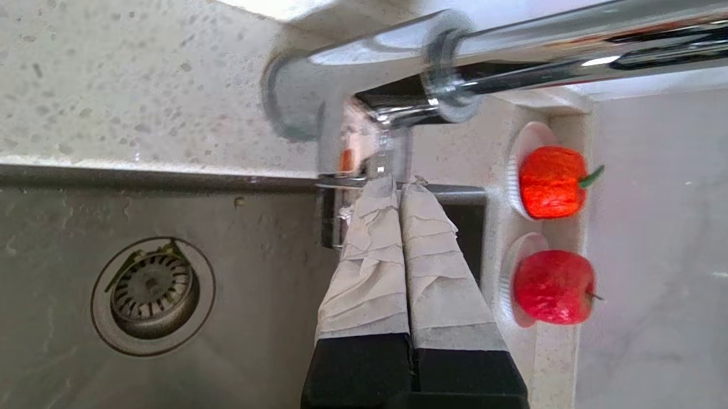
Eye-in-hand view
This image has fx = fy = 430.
Query: The surface at (188, 10) vs the surface at (78, 16): how much deeper into the scene is the first?
(A) 58 mm
(B) 31 mm
Result: (B)
Query: Is it more than 630 mm from the camera to the surface at (545, 176)?
(A) Yes
(B) No
Result: (B)
Query: Tell me how far it is between the surface at (188, 10) and the surface at (28, 402).
(A) 329 mm
(B) 3338 mm
(C) 713 mm
(D) 1542 mm
Result: (A)
Query: Distance of the surface at (600, 246) from the lens?
(A) 476 mm
(B) 224 mm
(C) 50 mm
(D) 106 mm
Result: (A)
Query: Range to the surface at (506, 147)?
(A) 269 mm
(B) 668 mm
(C) 424 mm
Result: (C)
Query: Which one is more distant from the lens: the surface at (28, 402) or the surface at (708, 394)?
(A) the surface at (28, 402)
(B) the surface at (708, 394)
Result: (B)
